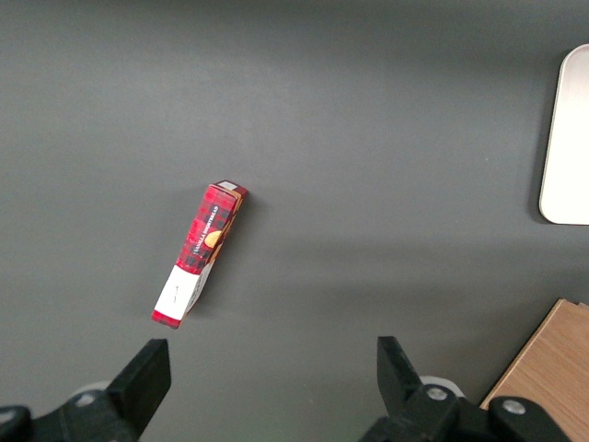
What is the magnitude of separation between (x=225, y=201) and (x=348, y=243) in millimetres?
210

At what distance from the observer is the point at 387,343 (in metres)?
0.130

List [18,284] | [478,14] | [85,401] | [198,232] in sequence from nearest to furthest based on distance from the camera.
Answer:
[85,401]
[198,232]
[478,14]
[18,284]

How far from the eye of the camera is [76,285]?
0.576 metres

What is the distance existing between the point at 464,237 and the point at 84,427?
22.94 inches

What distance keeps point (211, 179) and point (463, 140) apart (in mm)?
393

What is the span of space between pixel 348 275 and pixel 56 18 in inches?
22.55

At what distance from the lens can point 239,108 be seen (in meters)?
0.532

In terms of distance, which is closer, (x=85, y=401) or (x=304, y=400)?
(x=85, y=401)

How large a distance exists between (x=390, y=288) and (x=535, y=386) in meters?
0.266

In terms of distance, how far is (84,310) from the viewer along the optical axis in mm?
584

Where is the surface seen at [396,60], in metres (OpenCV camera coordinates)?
(0.145, -0.243, 0.522)

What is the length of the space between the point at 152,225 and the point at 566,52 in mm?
676

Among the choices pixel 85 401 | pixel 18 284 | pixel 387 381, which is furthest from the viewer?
pixel 18 284

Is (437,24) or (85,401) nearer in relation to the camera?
(85,401)

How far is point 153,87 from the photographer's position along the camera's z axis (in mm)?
525

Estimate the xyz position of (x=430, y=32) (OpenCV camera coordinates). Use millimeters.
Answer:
(194, -281, 517)

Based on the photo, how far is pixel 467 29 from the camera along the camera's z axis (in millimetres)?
517

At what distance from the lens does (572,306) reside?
561mm

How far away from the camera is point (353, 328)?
598 mm

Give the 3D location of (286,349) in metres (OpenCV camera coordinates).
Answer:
(-0.018, 0.209, 0.603)

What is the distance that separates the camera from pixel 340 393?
2.039 ft
